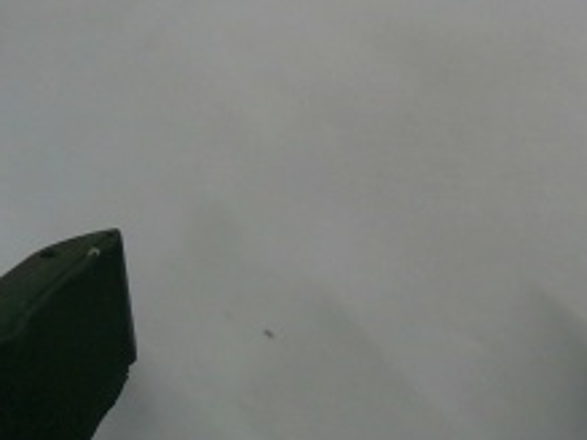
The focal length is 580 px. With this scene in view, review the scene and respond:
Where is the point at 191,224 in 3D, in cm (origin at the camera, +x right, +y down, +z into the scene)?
(-2.2, 0.1, 13.6)

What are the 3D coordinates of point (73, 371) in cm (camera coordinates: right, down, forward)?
(-2.7, 1.9, 7.6)

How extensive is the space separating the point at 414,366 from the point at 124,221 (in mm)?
73

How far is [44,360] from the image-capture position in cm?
7.1

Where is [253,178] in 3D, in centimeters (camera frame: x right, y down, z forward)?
(-0.9, -1.0, 13.9)

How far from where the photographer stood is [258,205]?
0.14m

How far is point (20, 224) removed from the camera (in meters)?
0.14

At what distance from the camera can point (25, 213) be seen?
0.470ft

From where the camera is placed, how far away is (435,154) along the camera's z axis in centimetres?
13.6

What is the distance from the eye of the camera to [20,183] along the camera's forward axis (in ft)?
0.48

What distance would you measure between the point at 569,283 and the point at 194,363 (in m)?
0.08

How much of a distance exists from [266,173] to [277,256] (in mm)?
22

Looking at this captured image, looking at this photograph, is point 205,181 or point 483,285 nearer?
point 483,285

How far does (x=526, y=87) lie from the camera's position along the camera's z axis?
14.1 centimetres

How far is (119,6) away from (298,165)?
76mm

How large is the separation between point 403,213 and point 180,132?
0.06 m

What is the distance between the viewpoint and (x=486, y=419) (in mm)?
108

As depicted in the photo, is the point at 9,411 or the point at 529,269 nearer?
the point at 9,411

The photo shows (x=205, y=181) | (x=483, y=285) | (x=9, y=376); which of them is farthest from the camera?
(x=205, y=181)

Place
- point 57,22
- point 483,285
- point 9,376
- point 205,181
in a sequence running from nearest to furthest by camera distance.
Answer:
point 9,376 < point 483,285 < point 205,181 < point 57,22

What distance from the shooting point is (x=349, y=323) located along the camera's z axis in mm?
121

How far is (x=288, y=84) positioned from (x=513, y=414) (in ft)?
0.31
